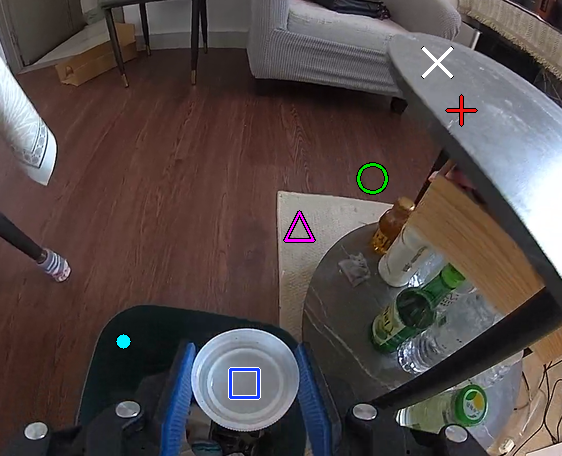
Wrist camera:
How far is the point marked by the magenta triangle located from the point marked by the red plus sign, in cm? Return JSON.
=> {"answer_cm": 60.7}
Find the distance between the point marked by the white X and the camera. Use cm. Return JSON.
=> {"answer_cm": 23.3}
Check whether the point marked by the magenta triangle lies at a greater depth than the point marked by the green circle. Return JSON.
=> {"answer": false}
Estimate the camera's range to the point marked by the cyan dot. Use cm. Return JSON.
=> {"answer_cm": 31.2}
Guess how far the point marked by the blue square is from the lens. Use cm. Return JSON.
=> {"answer_cm": 11.0}
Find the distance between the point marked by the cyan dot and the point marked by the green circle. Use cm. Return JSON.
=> {"answer_cm": 81.4}
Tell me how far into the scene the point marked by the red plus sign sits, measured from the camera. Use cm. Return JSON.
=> {"answer_cm": 16.8}
